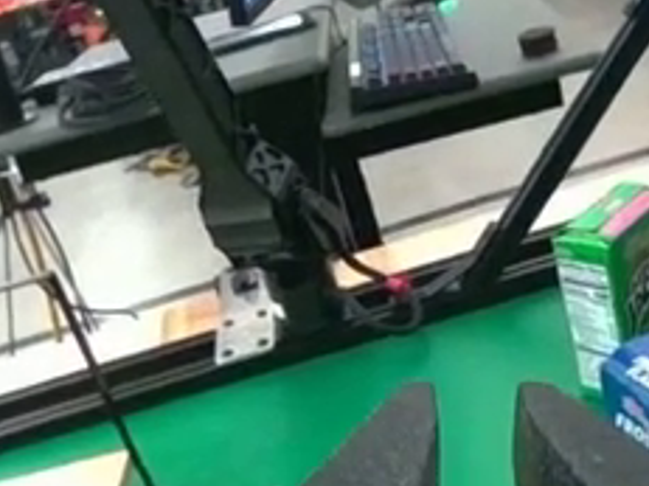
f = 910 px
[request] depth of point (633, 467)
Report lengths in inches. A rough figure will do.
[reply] Depth: 3 inches.
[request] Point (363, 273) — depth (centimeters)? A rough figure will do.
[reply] Depth: 76 centimeters.
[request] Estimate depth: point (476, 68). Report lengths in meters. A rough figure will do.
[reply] The depth is 1.14 meters.
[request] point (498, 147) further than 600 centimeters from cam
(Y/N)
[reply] N
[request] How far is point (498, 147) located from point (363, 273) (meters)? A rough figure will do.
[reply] About 2.76 meters apart.
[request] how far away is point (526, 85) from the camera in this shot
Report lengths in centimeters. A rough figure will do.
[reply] Approximately 110 centimeters.
